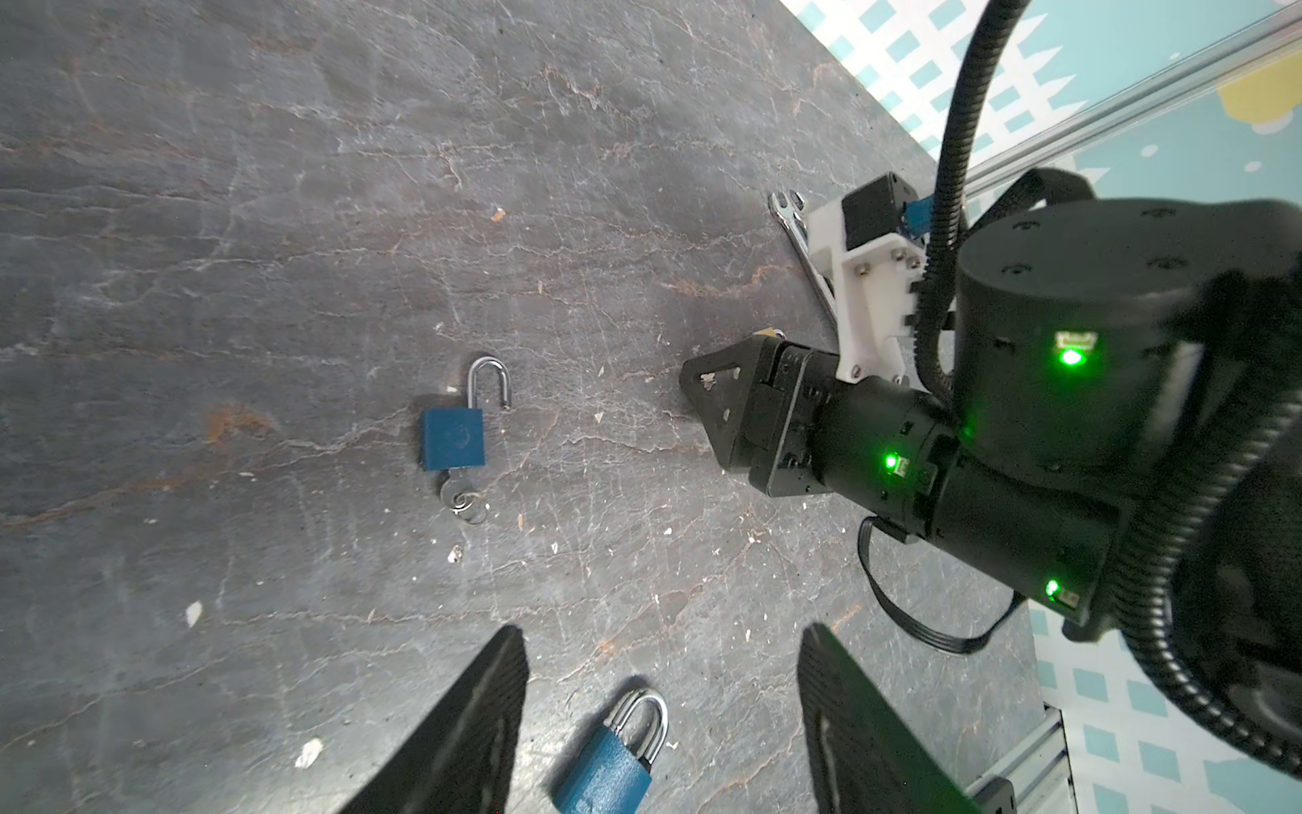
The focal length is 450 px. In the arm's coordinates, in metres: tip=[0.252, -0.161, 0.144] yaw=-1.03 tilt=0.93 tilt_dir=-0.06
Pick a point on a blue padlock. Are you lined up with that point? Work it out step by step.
Blue padlock: pixel (607, 784)
Spot straight below the gripper: (465, 584)
Error right in the picture ≈ 0.066 m
Error up in the picture ≈ -0.083 m
Picture right, in the arm's axes = (cos(yaw), sin(yaw)) = (cos(-1.03), sin(-1.03)) = (0.515, -0.857)
Picture up, in the arm's axes = (-sin(yaw), cos(yaw)) = (0.857, 0.515)
Move = error right × picture right + error up × picture up = 0.066 × (0.515, -0.857) + (-0.083) × (0.857, 0.515) = (-0.037, -0.099) m
New position = tip + move = (0.252, -0.161) + (-0.037, -0.099) = (0.215, -0.260) m
Distance to move = √((-0.037)² + (-0.099)²) = 0.106 m
Lined up (within 0.02 m)? 0.106 ≥ 0.02, so no
